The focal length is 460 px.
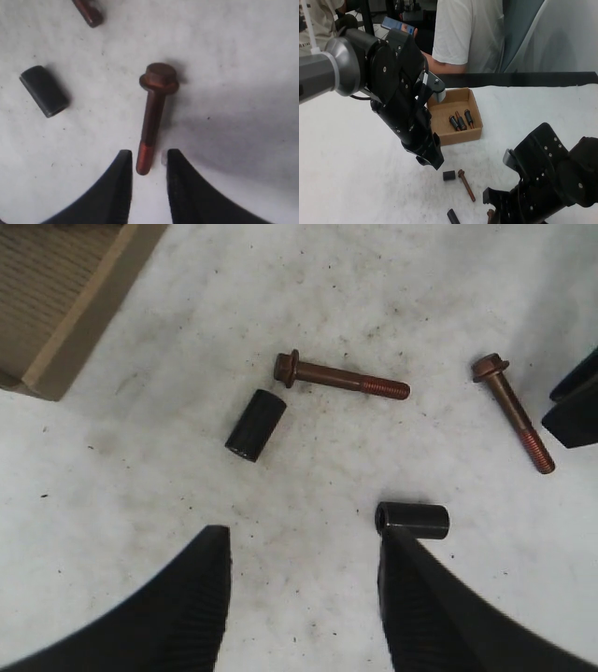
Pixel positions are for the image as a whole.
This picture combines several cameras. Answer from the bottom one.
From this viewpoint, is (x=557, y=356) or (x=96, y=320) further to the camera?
(x=557, y=356)

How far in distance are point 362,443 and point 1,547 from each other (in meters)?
0.179

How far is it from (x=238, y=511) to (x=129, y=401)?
3.02 inches

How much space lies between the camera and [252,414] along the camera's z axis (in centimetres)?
22.4

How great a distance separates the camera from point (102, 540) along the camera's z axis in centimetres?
22.0

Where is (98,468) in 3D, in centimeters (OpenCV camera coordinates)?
(-9.7, 2.0, 22.3)

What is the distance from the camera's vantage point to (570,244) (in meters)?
0.281

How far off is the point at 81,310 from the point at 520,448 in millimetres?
235

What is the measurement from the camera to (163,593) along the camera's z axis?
8.2cm

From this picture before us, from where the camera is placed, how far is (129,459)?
0.226m

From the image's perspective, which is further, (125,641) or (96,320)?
(96,320)

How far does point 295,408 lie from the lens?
0.795 ft

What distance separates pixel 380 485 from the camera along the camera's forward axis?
0.806ft

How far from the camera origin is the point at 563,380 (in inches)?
10.01

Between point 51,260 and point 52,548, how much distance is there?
138 mm

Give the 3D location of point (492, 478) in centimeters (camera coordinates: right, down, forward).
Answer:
(10.7, 2.9, 25.7)

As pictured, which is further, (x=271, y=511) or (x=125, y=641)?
(x=271, y=511)
